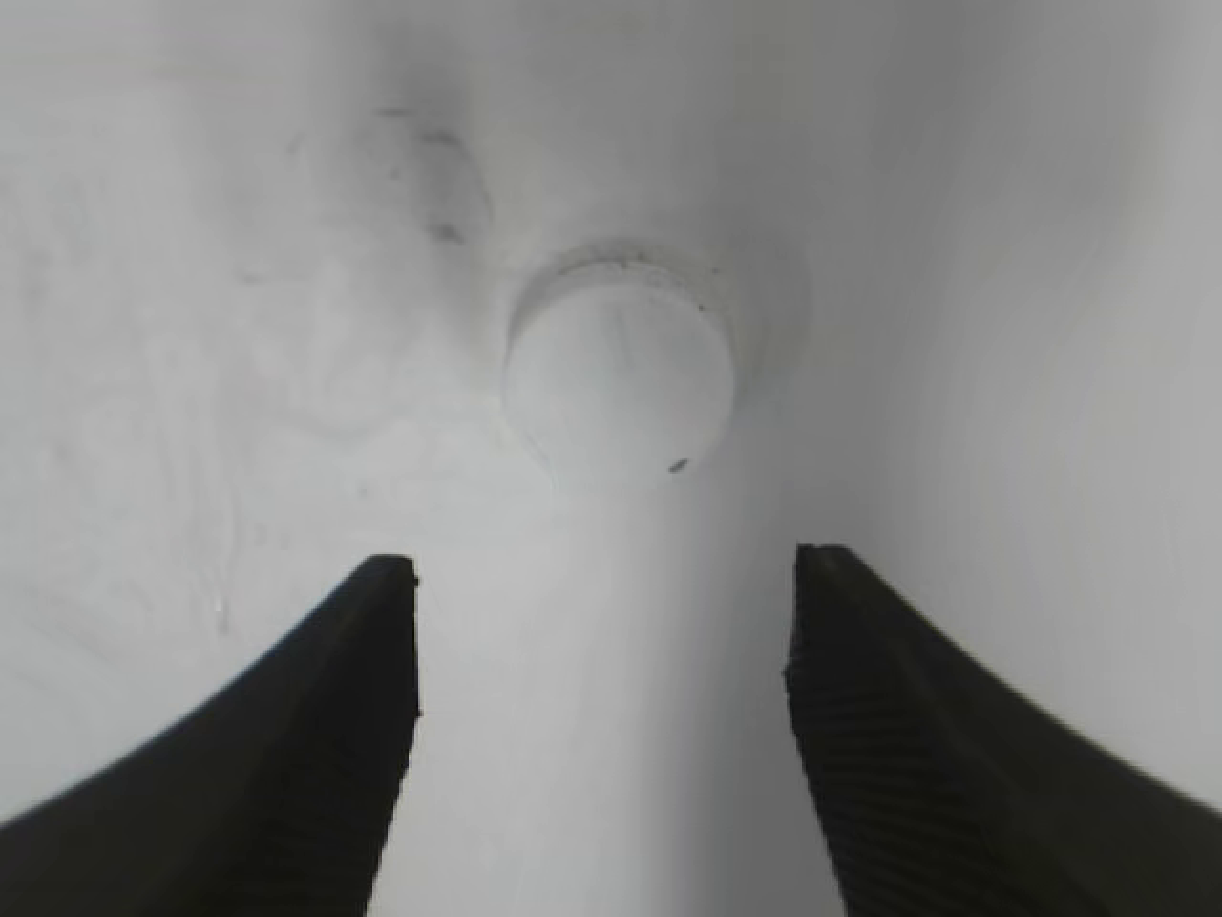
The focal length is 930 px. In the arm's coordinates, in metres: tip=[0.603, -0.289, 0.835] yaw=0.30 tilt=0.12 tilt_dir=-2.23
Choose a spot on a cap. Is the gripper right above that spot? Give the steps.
Cap: pixel (617, 373)
Where the gripper would land: (628, 435)
Offset right in the image: about -0.002 m
Offset up in the image: about 0.012 m
Image right, in the arm's axes = (cos(yaw), sin(yaw)) = (cos(0.30), sin(0.30)) = (0.955, 0.296)
Image up, in the arm's axes = (-sin(yaw), cos(yaw)) = (-0.296, 0.955)
Move = offset right * image right + offset up * image up = -0.002 * (0.955, 0.296) + 0.012 * (-0.296, 0.955) = (-0.005, 0.011) m
New position = tip + move = (0.603, -0.289) + (-0.005, 0.011) = (0.598, -0.278) m
Distance to move = sqrt((-0.005)^2 + 0.011^2) = 0.012 m
Lined up (within 0.02 m)? 0.012 < 0.02, so yes
